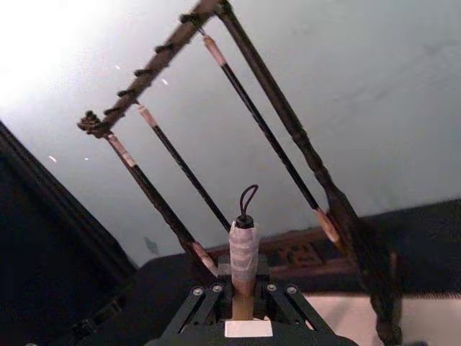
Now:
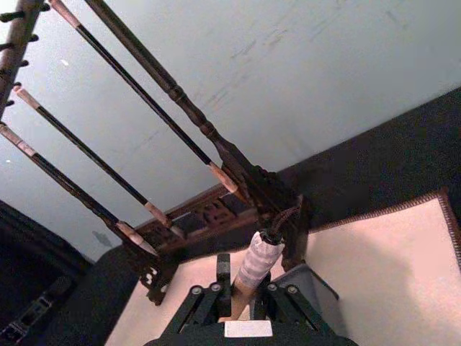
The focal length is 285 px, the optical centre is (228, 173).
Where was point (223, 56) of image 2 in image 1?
[326, 98]
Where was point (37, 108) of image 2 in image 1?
[154, 127]
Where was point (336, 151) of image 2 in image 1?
[432, 211]
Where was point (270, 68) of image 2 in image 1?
[374, 116]
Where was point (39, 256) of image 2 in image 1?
[92, 250]
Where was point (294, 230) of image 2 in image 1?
[389, 291]
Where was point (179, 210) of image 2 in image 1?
[265, 244]
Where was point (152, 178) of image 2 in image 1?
[219, 200]
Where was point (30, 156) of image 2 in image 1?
[130, 166]
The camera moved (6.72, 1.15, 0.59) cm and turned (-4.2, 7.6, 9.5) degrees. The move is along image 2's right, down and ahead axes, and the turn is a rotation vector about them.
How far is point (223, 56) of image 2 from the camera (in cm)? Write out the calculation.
In image 1: (326, 98)
Lens distortion: small
Corrected for the turn = (326, 98) rotated by (4.2, -7.6, -9.5) degrees = (272, 66)
Shift in x = 272 - 223 = 49 px
Pixels from centre = 272 - 228 = 44 px
Depth = (focal length × move right - pixels from centre × move ahead) / shift = (285 × 6.72 - 44 × 0.59) / 49 = (1915.2 - 25.96) / 49 = 1889.24 / 49 = 38.6 cm
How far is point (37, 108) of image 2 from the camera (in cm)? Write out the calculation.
In image 1: (154, 127)
Lens distortion: small
Corrected for the turn = (154, 127) rotated by (4.2, -7.6, -9.5) degrees = (102, 120)
Shift in x = 102 - 37 = 65 px
Pixels from centre = 102 - 228 = -126 px
Depth = (focal length × move right - pixels from centre × move ahead) / shift = (285 × 6.72 - (-126) × 0.59) / 65 = (1915.2 - (-74.34)) / 65 = 1989.54 / 65 = 30.6 cm
